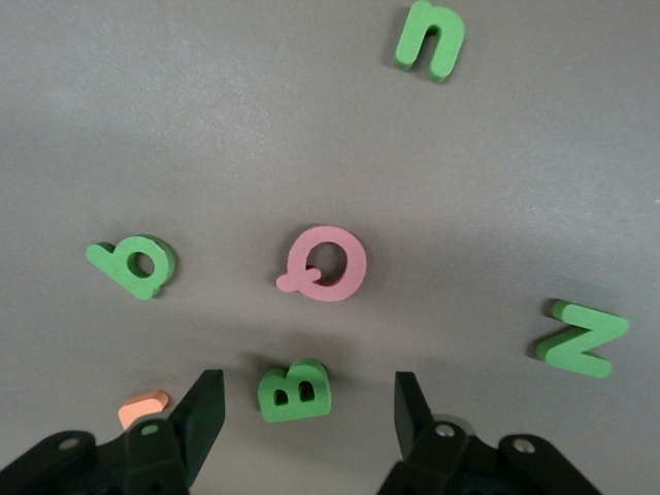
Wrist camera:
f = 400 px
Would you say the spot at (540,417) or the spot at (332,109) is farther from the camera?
spot at (540,417)
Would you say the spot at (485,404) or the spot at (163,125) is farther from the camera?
spot at (485,404)
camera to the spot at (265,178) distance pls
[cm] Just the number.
16.8
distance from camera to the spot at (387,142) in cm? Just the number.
16.7
